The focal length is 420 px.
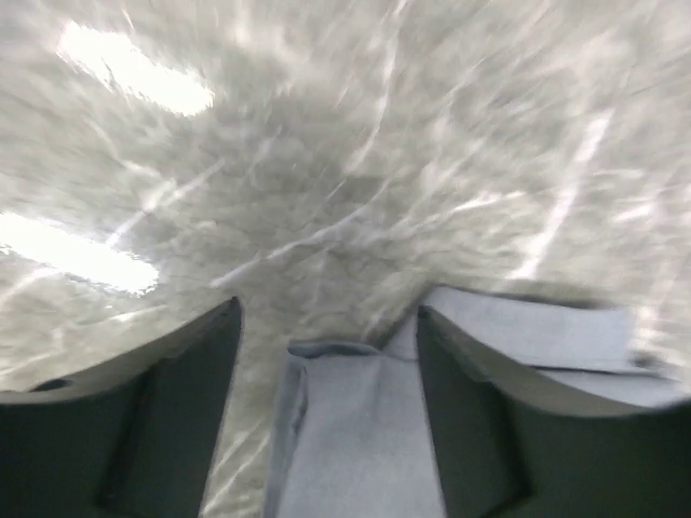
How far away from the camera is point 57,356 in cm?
18.8

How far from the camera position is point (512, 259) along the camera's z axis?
24.2cm

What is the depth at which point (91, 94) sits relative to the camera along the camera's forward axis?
0.164 meters

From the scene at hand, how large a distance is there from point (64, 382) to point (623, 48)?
283 millimetres

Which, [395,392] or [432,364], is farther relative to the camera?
[395,392]

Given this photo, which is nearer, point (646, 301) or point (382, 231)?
point (382, 231)

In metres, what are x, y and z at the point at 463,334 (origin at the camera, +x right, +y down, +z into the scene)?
(0.032, 0.019, 0.113)

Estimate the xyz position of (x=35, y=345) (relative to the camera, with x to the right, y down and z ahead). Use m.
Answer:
(-0.136, 0.037, 0.184)

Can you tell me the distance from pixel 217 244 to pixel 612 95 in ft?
0.738

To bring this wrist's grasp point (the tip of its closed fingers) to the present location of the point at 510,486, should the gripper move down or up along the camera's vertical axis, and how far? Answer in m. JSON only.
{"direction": "down", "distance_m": 0.018}

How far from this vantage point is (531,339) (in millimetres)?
261

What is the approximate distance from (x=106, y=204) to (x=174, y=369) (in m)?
0.115

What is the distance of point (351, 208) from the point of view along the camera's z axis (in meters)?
0.206

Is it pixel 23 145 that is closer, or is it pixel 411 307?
pixel 23 145

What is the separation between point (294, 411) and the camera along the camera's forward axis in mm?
227

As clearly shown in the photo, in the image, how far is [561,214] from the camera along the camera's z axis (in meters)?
0.243

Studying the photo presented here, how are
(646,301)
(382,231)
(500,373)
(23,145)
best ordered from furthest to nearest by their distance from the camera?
(646,301) → (382,231) → (23,145) → (500,373)

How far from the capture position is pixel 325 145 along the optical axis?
0.194m

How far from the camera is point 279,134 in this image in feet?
0.615

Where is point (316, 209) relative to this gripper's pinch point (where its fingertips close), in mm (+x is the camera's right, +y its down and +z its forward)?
(-7, -42, 52)

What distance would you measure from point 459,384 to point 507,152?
6.47 inches

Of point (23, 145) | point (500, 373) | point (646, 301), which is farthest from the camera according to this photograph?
point (646, 301)

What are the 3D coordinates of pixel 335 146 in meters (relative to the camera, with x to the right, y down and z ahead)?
(-0.004, -0.054, 0.196)

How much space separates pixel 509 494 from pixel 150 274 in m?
0.169

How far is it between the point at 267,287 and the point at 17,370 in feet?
0.376

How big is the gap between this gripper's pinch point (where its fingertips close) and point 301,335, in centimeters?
7.3

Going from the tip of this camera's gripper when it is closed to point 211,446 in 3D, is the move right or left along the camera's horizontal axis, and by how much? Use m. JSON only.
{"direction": "left", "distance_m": 0.032}
